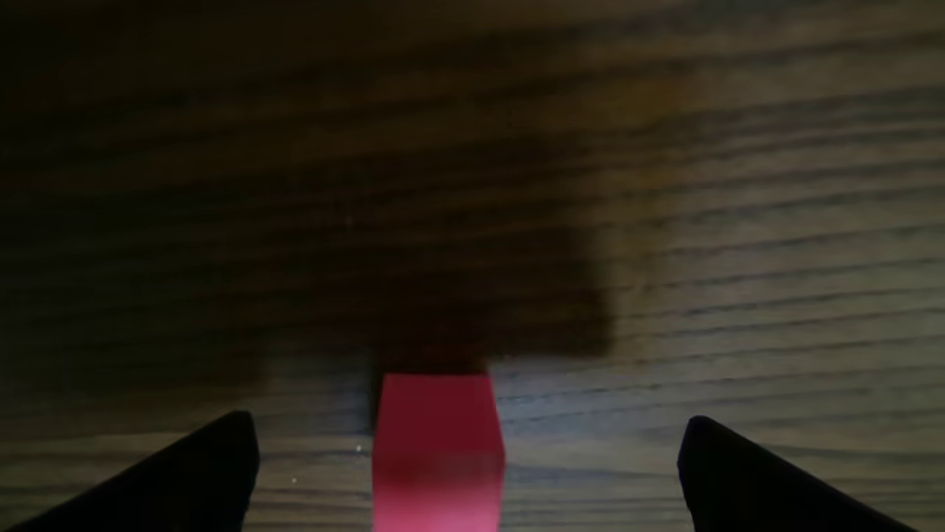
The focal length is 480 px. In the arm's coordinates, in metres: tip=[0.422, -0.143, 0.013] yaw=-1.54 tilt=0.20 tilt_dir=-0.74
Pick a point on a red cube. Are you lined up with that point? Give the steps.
Red cube: pixel (437, 451)
Going straight down, the gripper lands at: (463, 444)
Offset right in the picture ≈ -0.006 m
Offset up in the picture ≈ 0.002 m
Picture right, in the arm's axes = (cos(yaw), sin(yaw)) = (cos(-1.54), sin(-1.54)) = (0.031, -1.000)
Picture up, in the arm's axes = (-sin(yaw), cos(yaw)) = (1.000, 0.031)
Move = offset right × picture right + offset up × picture up = -0.006 × (0.031, -1.000) + 0.002 × (1.000, 0.031) = (0.002, 0.006) m
New position = tip + move = (0.422, -0.143) + (0.002, 0.006) = (0.424, -0.137) m
Length of the move = √(0.002² + 0.006²) = 0.006 m
Lined up (within 0.02 m)? 0.006 < 0.02, so yes
